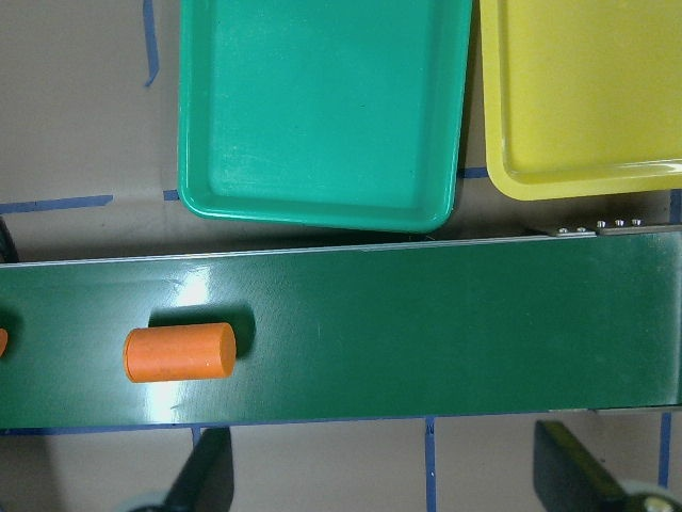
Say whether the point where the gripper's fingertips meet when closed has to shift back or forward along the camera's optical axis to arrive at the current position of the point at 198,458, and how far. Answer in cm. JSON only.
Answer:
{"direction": "back", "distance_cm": 3.5}

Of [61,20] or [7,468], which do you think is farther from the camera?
[7,468]

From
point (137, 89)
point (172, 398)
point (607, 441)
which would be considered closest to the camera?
point (172, 398)

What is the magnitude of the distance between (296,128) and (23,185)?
28.1 cm

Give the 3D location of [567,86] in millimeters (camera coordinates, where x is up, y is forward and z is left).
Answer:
(152, 450, -201)

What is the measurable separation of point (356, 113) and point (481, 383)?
0.879 feet

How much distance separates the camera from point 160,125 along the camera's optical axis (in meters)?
0.47

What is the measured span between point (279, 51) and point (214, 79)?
6.6 centimetres

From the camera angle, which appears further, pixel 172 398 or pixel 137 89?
pixel 137 89

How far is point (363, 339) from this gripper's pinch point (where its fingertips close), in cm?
26.4

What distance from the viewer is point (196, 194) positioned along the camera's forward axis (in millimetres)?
463

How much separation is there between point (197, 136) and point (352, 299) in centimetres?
21.0

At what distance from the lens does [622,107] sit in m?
0.45

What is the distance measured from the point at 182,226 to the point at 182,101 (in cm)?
12.0

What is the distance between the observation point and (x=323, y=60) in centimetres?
45.7

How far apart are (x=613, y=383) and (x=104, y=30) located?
1.829 ft

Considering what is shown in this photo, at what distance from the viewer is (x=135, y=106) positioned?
47.2cm

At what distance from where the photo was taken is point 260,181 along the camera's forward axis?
476 mm

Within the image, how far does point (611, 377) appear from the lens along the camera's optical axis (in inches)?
16.33

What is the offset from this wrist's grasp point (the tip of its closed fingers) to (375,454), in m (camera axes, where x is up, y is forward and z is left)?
(-0.153, 0.358, -0.019)

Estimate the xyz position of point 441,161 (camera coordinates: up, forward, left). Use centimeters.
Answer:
(8.3, 45.2, -8.7)

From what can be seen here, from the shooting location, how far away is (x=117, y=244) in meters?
0.49

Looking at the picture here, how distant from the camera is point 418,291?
0.41 metres

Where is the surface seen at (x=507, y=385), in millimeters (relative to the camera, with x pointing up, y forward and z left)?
(-114, 421, -137)

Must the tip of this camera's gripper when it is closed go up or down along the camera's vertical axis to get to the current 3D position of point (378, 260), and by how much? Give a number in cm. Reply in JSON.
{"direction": "up", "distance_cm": 5.3}

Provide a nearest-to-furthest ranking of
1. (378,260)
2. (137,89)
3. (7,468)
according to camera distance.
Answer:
1. (378,260)
2. (137,89)
3. (7,468)
